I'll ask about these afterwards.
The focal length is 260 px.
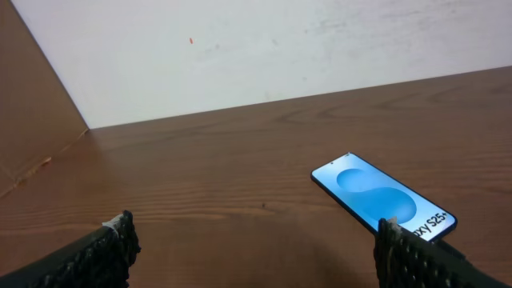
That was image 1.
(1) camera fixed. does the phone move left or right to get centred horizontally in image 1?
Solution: left
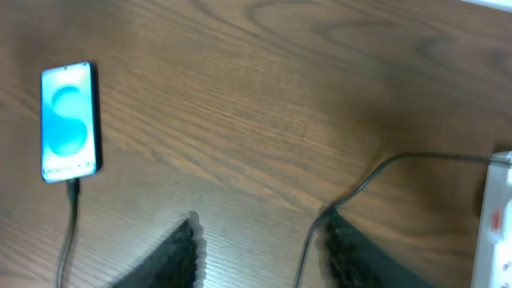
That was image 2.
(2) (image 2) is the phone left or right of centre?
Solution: left
